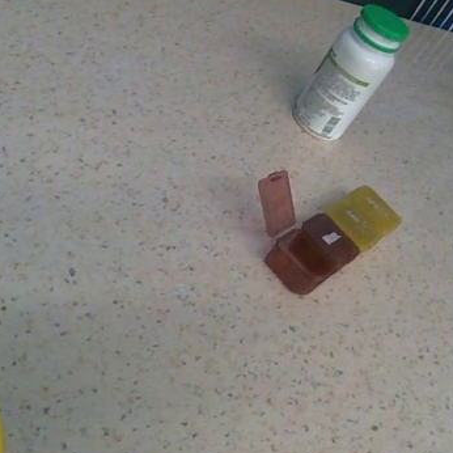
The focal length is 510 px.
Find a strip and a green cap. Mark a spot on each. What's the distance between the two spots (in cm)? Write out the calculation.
Strip: at (331, 238), depth ≈ 34.4 cm
Green cap: at (384, 25), depth ≈ 37.5 cm
Gap across the image ≈ 16.4 cm
Depth gap = 37.5 - 34.4 = 3.1 cm
Total distance = sqrt(gap across the image^2 + depth gap^2) = sqrt(16.4^2 + 3.1^2) = 16.7 cm
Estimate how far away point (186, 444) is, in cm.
25.2
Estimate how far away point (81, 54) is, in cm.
39.7
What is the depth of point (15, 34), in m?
0.382
